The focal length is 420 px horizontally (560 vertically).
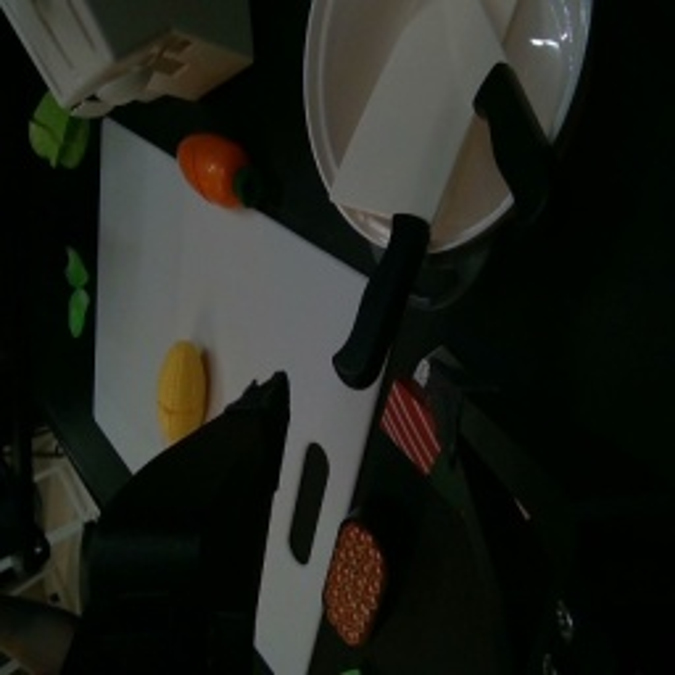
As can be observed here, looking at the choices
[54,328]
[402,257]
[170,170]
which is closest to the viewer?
[402,257]

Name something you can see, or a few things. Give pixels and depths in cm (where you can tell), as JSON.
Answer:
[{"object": "cleaver", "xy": [436, 159]}, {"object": "white bowl", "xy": [357, 67], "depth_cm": 19.5}, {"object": "cutting board", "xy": [196, 291], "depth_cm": 35.5}]

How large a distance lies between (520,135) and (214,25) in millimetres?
201

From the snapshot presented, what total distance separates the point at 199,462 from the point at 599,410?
0.549 feet

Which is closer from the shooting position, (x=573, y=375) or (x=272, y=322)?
(x=573, y=375)

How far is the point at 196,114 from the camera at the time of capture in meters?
0.33

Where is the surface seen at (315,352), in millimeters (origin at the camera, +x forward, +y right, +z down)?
(279, -15, 7)

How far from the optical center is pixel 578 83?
137mm

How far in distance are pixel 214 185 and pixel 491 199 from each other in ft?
0.65

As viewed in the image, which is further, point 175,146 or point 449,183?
point 175,146

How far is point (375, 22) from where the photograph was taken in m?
0.19

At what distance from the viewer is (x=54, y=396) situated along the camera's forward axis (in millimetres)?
625

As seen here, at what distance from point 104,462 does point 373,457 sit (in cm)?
42.9

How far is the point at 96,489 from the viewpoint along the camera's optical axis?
22.21 inches

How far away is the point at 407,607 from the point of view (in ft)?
0.84

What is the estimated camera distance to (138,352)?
0.43 metres

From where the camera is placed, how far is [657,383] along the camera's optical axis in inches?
6.37

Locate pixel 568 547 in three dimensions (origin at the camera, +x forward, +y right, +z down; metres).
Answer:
(0.072, 0.041, 0.027)
